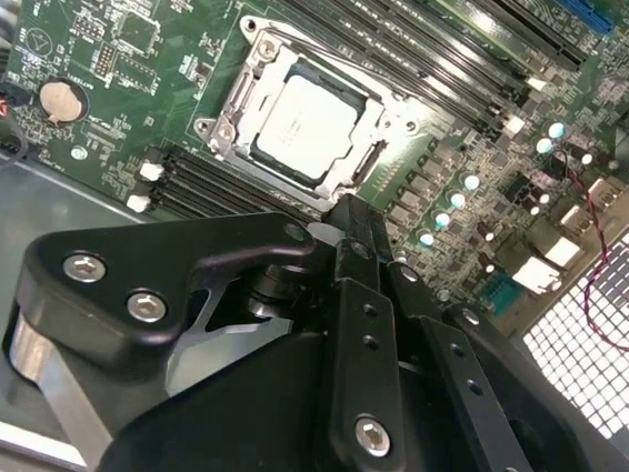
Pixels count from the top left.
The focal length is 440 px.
Can you tell how far the point at [123, 130] is from the camera?
[A] 6 inches
[B] 9 inches
Answer:
[B]
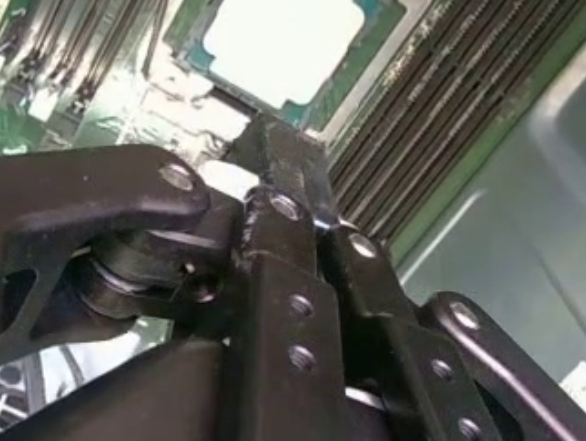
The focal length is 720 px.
Can you tell how far the point at [515, 4] is from the camera?
[A] 7 inches
[B] 4 inches
[C] 10 inches
[D] 3 inches
Answer:
[C]
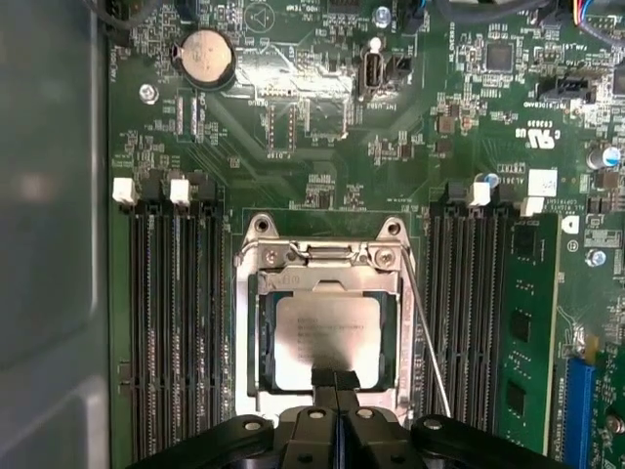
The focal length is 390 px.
Can you tell how far the point at [556, 275] is from the camera?
[A] 3 inches
[B] 5 inches
Answer:
[B]
